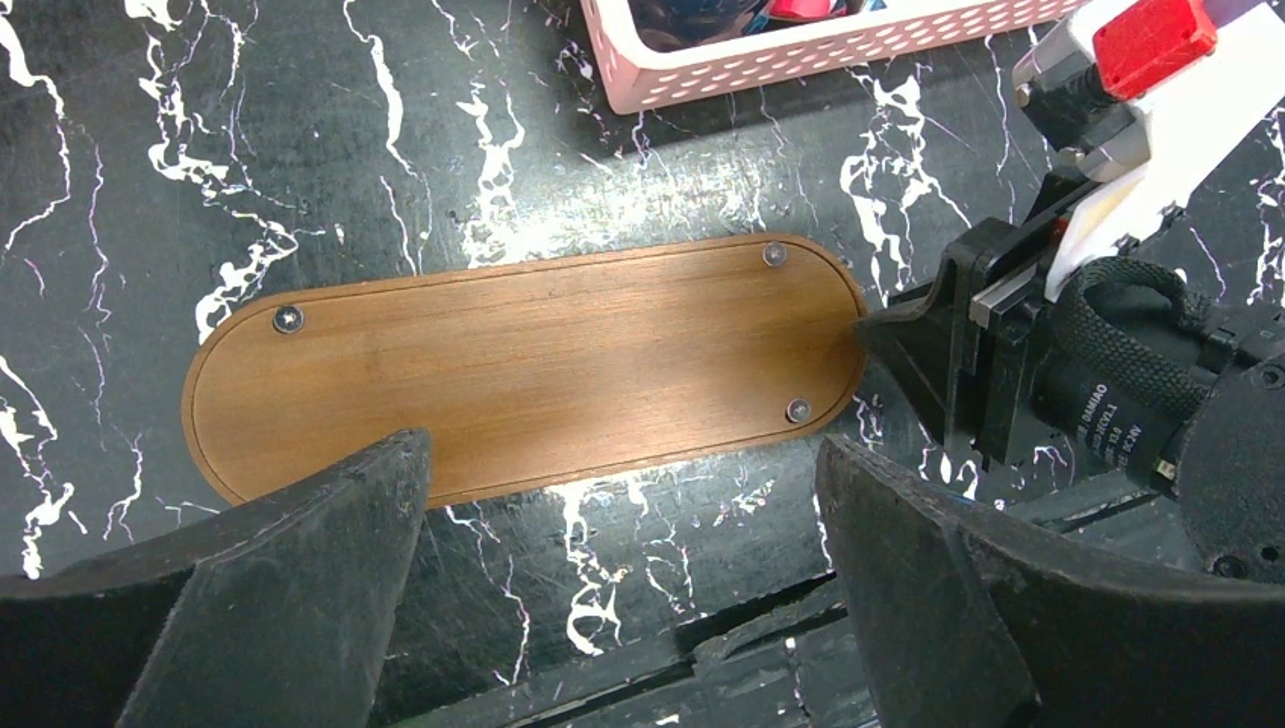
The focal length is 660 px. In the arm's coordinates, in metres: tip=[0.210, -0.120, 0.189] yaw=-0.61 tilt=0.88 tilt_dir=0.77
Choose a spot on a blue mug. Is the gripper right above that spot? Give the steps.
Blue mug: at (672, 29)
Going straight down, the gripper lands at: (554, 402)
Offset right in the picture ≈ 0.058 m
Offset up in the picture ≈ 0.179 m
Picture right, in the arm's axes = (cos(yaw), sin(yaw)) = (cos(-0.61), sin(-0.61)) = (0.820, -0.573)
Picture up, in the arm's axes = (-sin(yaw), cos(yaw)) = (0.573, 0.820)
Move = offset right · picture right + offset up · picture up = 0.058 · (0.820, -0.573) + 0.179 · (0.573, 0.820) = (0.150, 0.114) m
New position = tip + move = (0.210, -0.120) + (0.150, 0.114) = (0.360, -0.006) m
Distance to move = √(0.150² + 0.114²) = 0.188 m
Lined up (within 0.02 m)? 0.188 ≥ 0.02, so no
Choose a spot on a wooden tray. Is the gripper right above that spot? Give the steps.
Wooden tray: at (578, 367)
Going straight down, the gripper lands at: (554, 402)
Offset right in the picture ≈ 0.011 m
Offset up in the picture ≈ 0.016 m
Picture right, in the arm's axes = (cos(yaw), sin(yaw)) = (cos(-0.61), sin(-0.61)) = (0.820, -0.573)
Picture up, in the arm's axes = (-sin(yaw), cos(yaw)) = (0.573, 0.820)
Move = offset right · picture right + offset up · picture up = 0.011 · (0.820, -0.573) + 0.016 · (0.573, 0.820) = (0.018, 0.007) m
New position = tip + move = (0.210, -0.120) + (0.018, 0.007) = (0.228, -0.113) m
Distance to move = √(0.018² + 0.007²) = 0.019 m
Lined up (within 0.02 m)? 0.019 < 0.02, so yes
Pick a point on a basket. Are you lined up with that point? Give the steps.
Basket: at (653, 79)
Going straight down, the gripper lands at: (554, 402)
Offset right in the picture ≈ 0.035 m
Offset up in the picture ≈ 0.131 m
Picture right, in the arm's axes = (cos(yaw), sin(yaw)) = (cos(-0.61), sin(-0.61)) = (0.820, -0.573)
Picture up, in the arm's axes = (-sin(yaw), cos(yaw)) = (0.573, 0.820)
Move = offset right · picture right + offset up · picture up = 0.035 · (0.820, -0.573) + 0.131 · (0.573, 0.820) = (0.104, 0.087) m
New position = tip + move = (0.210, -0.120) + (0.104, 0.087) = (0.314, -0.033) m
Distance to move = √(0.104² + 0.087²) = 0.136 m
Lined up (within 0.02 m)? 0.136 ≥ 0.02, so no
